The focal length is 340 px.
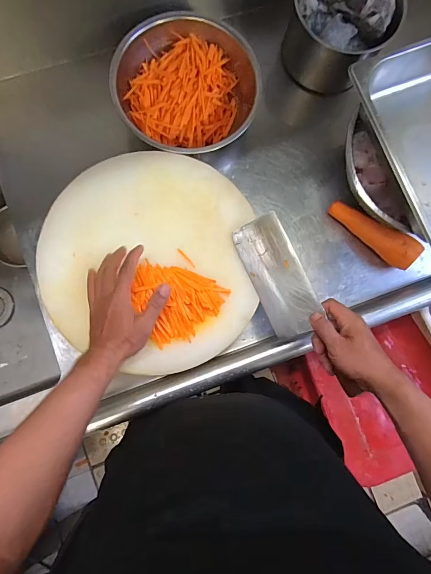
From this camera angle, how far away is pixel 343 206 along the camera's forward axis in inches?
25.07

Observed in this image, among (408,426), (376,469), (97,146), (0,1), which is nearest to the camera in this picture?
(408,426)

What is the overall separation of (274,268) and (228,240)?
8.8 centimetres

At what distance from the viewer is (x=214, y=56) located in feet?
2.031

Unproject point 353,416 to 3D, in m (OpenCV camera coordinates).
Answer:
(0.344, 0.323, 0.861)

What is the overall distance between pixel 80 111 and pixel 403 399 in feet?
2.409

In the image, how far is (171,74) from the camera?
59.9 centimetres

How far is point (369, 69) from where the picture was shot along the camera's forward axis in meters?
0.504

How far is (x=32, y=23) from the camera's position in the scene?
1.863ft

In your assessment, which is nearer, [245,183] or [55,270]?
[55,270]

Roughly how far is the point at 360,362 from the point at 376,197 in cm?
30.6

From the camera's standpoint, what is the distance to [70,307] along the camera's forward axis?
20.43 inches

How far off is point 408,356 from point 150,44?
0.932 m

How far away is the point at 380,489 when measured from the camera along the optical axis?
1368mm

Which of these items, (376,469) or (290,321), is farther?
(376,469)

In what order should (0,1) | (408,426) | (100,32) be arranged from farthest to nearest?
(100,32) → (0,1) → (408,426)

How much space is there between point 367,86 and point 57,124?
1.815 ft

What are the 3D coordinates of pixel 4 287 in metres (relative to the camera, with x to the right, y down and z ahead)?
(-0.572, 0.002, 0.925)

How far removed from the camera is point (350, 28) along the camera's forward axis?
0.558 m

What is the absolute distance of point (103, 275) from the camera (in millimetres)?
509

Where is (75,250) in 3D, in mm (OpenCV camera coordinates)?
(-221, -58, 541)

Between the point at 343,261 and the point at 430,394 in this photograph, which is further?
the point at 430,394

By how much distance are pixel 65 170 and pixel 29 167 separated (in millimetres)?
65
